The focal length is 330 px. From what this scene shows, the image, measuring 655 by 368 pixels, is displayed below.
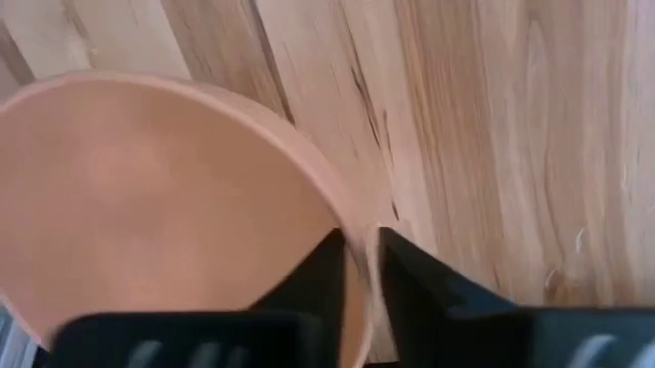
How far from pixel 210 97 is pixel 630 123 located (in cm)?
16.8

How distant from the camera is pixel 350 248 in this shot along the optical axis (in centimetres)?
10.2

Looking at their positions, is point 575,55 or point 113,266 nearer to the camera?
point 575,55

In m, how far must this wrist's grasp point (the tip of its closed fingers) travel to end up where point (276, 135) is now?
0.044

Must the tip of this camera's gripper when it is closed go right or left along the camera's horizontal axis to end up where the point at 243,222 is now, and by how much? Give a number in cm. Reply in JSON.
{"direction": "left", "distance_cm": 5.4}

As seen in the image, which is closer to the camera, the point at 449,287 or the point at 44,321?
the point at 449,287

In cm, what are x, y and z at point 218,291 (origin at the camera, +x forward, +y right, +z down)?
(16.7, -5.7, 5.3)

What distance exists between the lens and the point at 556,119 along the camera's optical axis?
14.5 centimetres

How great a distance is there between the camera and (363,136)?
0.163 m

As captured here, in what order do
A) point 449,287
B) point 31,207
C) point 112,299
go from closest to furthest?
point 449,287 < point 31,207 < point 112,299

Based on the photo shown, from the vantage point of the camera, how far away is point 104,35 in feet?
0.546

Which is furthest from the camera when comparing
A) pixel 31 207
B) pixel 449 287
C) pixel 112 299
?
pixel 112 299

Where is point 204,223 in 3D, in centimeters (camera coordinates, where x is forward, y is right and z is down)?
(16.5, -6.4, 1.9)

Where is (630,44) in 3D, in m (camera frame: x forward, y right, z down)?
(0.130, 0.117, -0.055)

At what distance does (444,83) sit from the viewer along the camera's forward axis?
0.147m

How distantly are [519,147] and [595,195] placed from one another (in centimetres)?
4.3

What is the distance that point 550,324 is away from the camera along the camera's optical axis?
3.5 centimetres

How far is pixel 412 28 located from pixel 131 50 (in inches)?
5.44

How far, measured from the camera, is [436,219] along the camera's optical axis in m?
0.174

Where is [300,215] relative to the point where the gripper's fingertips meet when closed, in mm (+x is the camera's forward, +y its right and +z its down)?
(33, -24, -6)

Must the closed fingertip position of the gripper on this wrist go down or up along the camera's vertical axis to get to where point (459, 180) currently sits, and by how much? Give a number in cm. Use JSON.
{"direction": "up", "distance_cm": 2.1}

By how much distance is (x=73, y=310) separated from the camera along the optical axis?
0.482 ft

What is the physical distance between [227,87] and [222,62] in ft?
0.038

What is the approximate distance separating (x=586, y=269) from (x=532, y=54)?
113 millimetres

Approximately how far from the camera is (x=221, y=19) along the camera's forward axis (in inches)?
6.05

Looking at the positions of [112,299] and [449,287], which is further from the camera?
[112,299]

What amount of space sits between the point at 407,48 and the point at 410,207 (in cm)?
7.7
